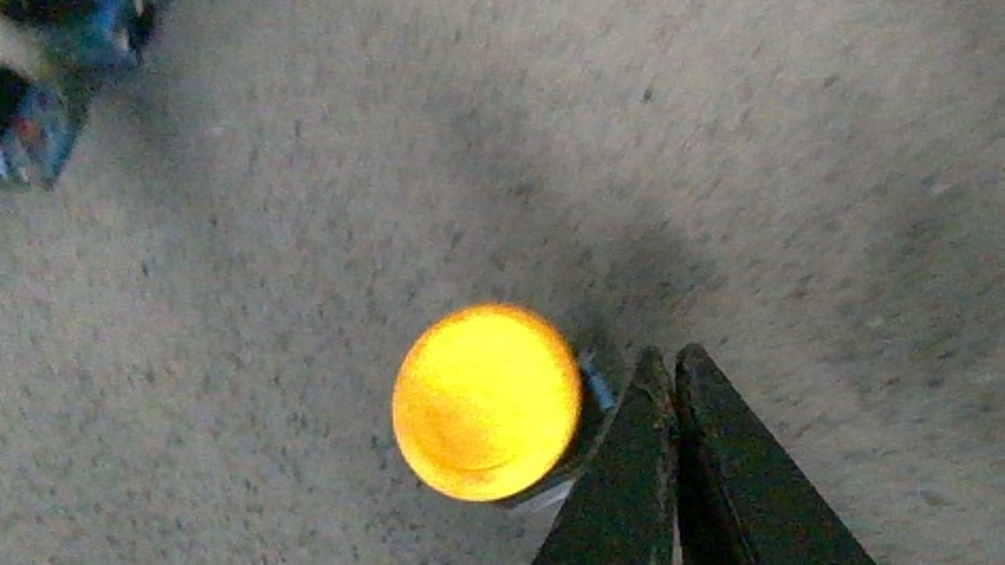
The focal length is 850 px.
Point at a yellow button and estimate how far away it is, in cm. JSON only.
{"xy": [487, 385], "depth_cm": 16.5}
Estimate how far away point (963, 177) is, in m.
0.241
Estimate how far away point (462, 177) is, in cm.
26.8
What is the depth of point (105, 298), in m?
0.272
